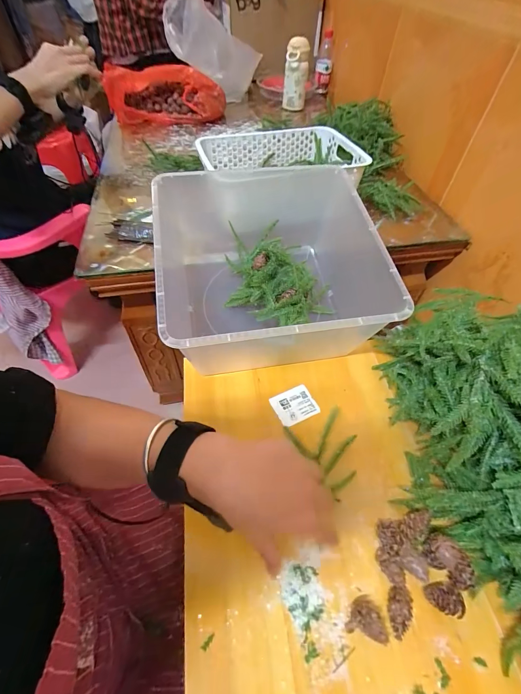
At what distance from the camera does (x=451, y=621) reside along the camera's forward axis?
0.305 m

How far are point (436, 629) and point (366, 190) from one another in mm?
775

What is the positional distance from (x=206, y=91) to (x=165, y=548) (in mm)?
1328

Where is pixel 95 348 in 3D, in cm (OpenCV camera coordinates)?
(-62.8, 0.6, 119.6)

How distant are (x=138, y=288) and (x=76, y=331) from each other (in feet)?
2.358

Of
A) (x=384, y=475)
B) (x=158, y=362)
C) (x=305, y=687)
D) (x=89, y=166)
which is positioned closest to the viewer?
(x=305, y=687)

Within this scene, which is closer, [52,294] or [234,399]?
[234,399]

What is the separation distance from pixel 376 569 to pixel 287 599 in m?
0.098

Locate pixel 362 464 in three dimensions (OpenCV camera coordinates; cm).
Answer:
(12.6, 14.5, 38.9)

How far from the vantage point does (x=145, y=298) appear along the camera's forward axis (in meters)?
0.741

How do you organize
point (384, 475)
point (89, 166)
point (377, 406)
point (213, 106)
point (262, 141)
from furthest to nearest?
point (89, 166) → point (213, 106) → point (262, 141) → point (377, 406) → point (384, 475)

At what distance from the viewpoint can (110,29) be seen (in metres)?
1.735

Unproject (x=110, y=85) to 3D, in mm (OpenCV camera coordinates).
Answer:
(-451, -782, 950)

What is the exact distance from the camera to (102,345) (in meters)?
1.199

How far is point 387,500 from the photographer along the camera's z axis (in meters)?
0.370

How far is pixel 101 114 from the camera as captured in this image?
79.39 inches

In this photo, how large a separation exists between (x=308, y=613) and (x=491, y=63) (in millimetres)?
1651

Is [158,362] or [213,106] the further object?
[213,106]

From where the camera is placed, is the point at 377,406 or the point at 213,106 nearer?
the point at 377,406

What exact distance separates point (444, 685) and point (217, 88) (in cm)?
148.8

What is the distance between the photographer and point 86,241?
0.623 m

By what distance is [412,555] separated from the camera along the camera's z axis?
1.050ft

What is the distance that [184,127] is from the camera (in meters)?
1.023
